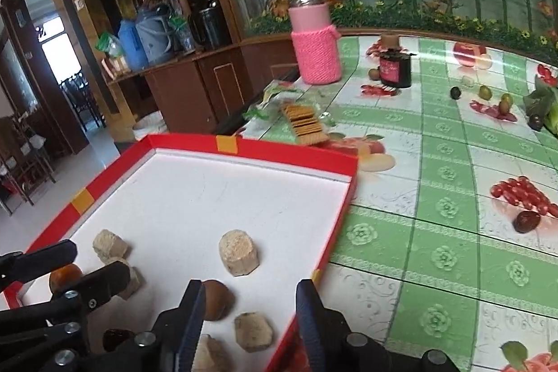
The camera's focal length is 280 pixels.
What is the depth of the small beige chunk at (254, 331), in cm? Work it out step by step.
Actual span ≈ 2.2 cm
Opposite edges: (234, 334), (274, 330)
Span in the image = √((274 − 234)² + (334 − 330)²) = 40 px
Depth = focal length × actual span ÷ span in the image = 280 × 2.2 ÷ 40 = 15.4 cm
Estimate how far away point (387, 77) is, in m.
0.371
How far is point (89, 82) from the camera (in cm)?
176.8
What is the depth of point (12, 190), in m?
2.624
